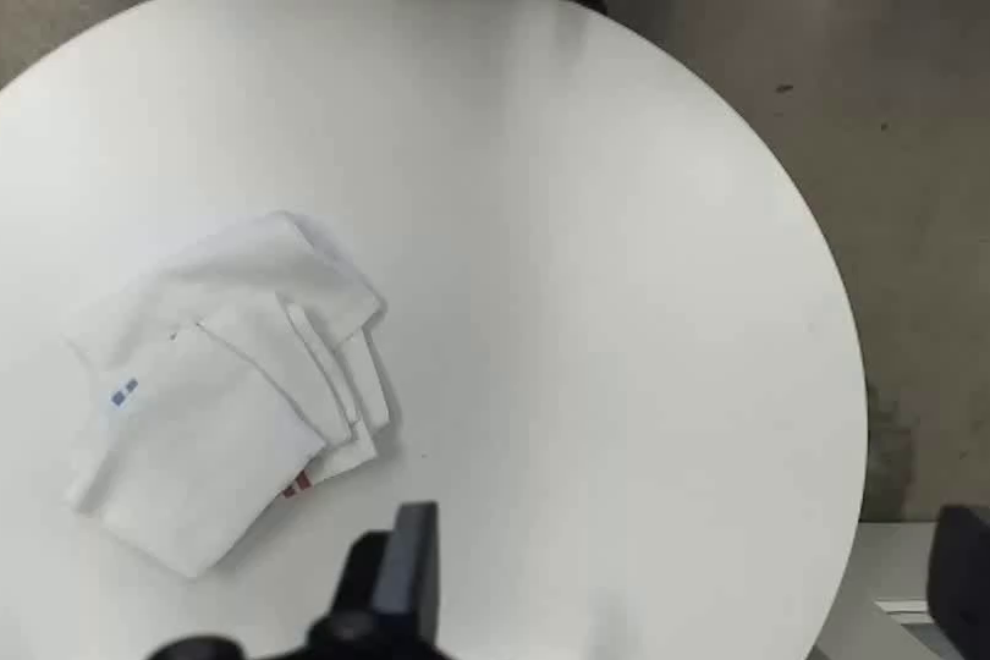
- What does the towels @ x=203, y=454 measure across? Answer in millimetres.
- 197 millimetres
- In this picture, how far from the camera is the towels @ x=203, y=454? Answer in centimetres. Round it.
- 71 centimetres
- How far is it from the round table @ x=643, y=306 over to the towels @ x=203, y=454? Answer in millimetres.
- 380 millimetres
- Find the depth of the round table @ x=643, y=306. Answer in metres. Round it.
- 0.76 metres
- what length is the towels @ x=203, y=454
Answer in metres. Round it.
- 0.29 metres
